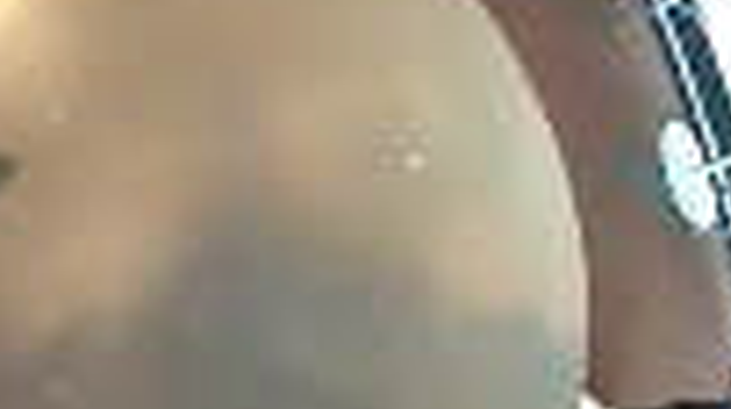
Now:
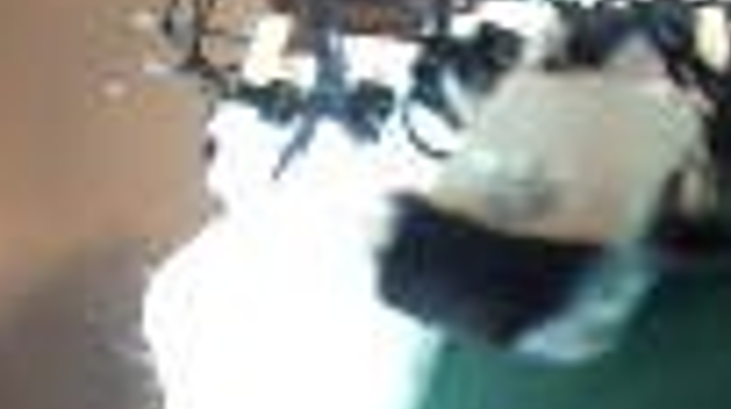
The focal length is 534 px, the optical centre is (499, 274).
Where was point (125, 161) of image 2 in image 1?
[422, 218]
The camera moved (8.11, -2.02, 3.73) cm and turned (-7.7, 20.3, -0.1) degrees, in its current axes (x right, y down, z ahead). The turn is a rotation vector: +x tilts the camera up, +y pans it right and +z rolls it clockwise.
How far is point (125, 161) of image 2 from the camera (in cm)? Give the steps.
Same point in image 1: (422, 218)
Lens distortion: too large to triangulate
Estimated depth ~ 40.3 cm
